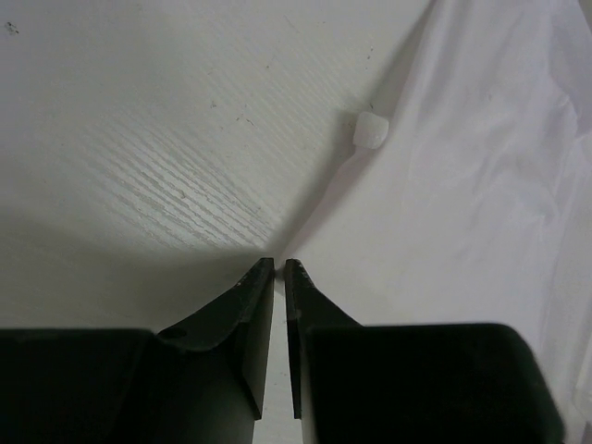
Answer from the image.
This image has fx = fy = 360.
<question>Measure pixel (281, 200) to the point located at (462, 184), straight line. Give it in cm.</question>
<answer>16.0 centimeters</answer>
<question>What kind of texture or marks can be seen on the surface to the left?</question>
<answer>It has faint diagonal lines and a few small dark specks.</answer>
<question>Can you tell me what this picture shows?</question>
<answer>A dark two-fingered gripper reaches toward the edge of a white cloth lying on a pale surface, with a small white blocky object at the cloth's edge.</answer>
